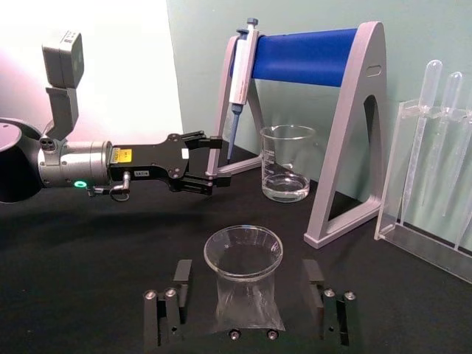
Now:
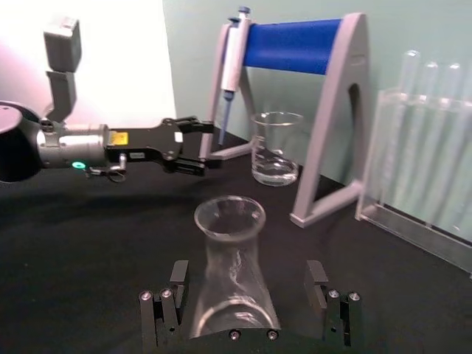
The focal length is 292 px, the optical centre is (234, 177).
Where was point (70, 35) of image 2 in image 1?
[71, 49]
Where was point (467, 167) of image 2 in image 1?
out of view
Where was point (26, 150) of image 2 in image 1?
[26, 169]
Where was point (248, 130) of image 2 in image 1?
[257, 143]
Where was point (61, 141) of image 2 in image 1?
[62, 159]
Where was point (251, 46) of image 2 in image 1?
[260, 58]
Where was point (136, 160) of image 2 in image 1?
[140, 178]
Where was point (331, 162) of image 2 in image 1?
[346, 178]
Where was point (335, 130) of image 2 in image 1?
[348, 144]
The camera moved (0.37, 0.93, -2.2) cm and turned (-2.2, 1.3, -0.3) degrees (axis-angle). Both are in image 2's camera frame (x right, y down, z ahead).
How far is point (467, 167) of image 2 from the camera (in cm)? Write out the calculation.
Same point in image 1: out of view, so can't triangulate
Depth ≈ 35.6 cm
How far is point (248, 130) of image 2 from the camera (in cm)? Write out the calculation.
Same point in image 1: (257, 143)
Lens distortion: small
With the camera's turn undone = (257, 143) rotated by (2.2, -1.3, 0.3) degrees = (251, 132)
Disparity in x = 251 - 248 = 3 px, too small to triangulate
Depth ≈ 74.7 cm
